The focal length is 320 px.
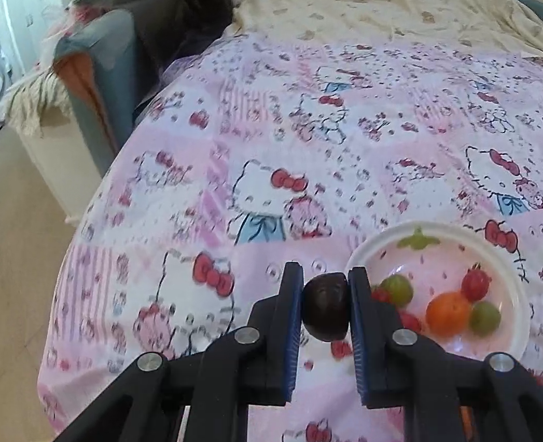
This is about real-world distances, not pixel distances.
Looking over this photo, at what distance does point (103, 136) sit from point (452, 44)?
0.940m

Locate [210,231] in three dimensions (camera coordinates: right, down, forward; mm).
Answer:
(-63, 11, 322)

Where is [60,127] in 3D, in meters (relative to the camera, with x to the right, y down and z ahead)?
(-0.515, -0.204, 0.621)

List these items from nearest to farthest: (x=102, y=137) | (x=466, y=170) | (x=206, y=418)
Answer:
(x=206, y=418) → (x=466, y=170) → (x=102, y=137)

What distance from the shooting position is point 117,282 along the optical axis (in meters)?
0.289

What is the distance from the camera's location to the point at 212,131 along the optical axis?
425 millimetres

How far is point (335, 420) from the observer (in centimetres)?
21.3

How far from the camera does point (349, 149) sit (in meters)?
0.426

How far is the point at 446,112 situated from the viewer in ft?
1.519

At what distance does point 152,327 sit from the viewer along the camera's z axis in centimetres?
26.7

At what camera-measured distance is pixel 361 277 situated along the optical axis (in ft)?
0.354

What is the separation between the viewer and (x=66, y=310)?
267 millimetres

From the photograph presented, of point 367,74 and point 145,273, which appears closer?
point 145,273

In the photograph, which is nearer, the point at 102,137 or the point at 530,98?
the point at 102,137

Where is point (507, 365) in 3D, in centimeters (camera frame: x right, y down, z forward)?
(5.6, 3.8, 5.7)

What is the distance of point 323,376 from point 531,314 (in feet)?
0.729

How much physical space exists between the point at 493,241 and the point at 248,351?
0.343m

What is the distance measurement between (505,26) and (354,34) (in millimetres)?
695

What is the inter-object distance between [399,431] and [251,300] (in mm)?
175

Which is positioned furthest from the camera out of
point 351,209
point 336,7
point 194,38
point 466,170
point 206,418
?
point 336,7

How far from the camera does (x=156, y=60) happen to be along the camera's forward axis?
49.6cm

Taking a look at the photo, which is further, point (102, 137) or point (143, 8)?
point (143, 8)

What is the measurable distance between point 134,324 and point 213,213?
14.3cm
